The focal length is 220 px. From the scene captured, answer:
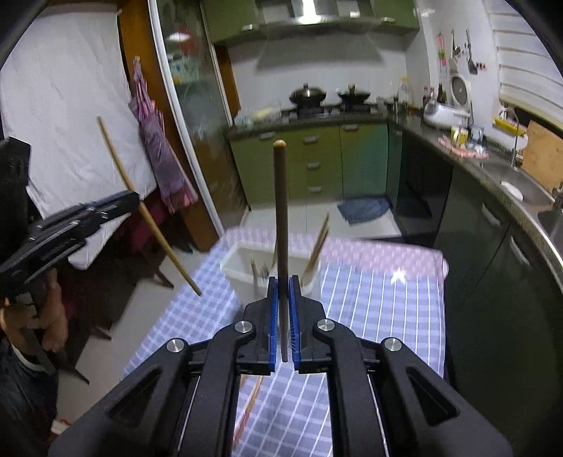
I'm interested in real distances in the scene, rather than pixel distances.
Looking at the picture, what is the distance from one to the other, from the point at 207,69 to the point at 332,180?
141.5 centimetres

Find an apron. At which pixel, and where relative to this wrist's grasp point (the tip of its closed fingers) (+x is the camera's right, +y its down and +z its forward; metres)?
(158,154), offset (-0.719, -0.493, 0.951)

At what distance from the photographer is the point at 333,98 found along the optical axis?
1777 millimetres

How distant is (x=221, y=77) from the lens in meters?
1.49

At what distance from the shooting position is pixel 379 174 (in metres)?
1.70

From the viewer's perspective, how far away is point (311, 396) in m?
0.27

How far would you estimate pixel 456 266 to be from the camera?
74.0cm

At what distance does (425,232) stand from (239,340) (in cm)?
134.6

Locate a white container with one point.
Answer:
(239, 267)

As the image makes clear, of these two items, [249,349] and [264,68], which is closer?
[249,349]

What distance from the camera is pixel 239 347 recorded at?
7.1cm

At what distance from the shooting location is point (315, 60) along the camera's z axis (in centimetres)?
155.4

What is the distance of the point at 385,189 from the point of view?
5.892 ft

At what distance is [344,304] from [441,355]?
229 mm

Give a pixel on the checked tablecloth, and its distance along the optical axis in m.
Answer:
(380, 316), 0.361 m

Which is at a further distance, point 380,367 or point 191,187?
point 191,187

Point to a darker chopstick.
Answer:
(280, 211)

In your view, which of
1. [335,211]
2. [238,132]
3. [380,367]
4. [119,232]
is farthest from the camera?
[335,211]

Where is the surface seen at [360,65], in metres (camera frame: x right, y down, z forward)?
(0.775, -1.601, 1.512)

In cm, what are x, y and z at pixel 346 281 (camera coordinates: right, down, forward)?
(14.3, 10.7, 44.4)

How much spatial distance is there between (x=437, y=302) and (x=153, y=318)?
1.63 meters
